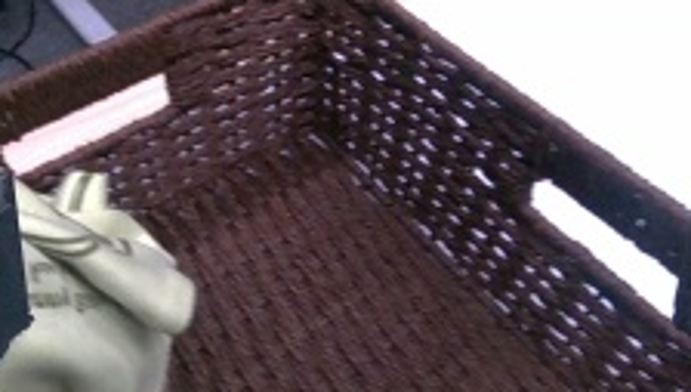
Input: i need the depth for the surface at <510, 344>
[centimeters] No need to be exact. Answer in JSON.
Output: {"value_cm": 32}
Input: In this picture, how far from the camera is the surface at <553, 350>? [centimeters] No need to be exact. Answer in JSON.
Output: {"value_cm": 31}
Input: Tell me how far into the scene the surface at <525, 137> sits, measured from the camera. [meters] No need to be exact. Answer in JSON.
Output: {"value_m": 0.26}
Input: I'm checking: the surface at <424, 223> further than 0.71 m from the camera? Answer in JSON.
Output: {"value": false}
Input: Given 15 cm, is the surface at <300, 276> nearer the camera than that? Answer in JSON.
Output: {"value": false}
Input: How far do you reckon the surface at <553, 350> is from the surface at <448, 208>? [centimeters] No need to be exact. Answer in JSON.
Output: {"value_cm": 8}
